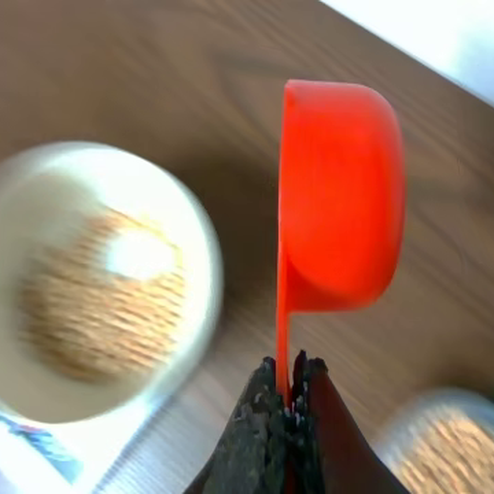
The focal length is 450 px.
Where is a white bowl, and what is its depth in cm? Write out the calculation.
Pixel: (21, 212)
Endpoints: (74, 143), (74, 420)
Span in the image = 420 - 143 = 277 px
True span ≈ 17.4 cm
Distance = focal length × true span / span in the image = 450 × 17.4 / 277 = 28.3 cm
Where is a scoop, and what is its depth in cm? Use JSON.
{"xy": [340, 169], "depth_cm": 9.7}
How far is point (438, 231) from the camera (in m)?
0.357
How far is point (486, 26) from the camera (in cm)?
31.1
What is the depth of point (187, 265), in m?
0.319
